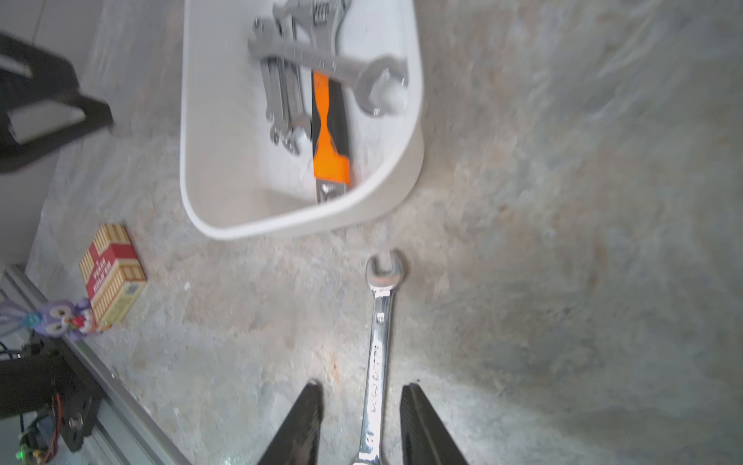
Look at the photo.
(1) Where does the silver open-ended wrench @ column 383, row 283 sit laterally compared with the fingertips?
Solution: Right by 0.012 meters
(2) can u tell if the white storage box @ column 274, row 178 is left or right of gripper
Solution: Left
(3) Along the tool's pointing axis, how far past the tip is the white storage box @ column 274, row 178?
Solution: About 0.167 meters
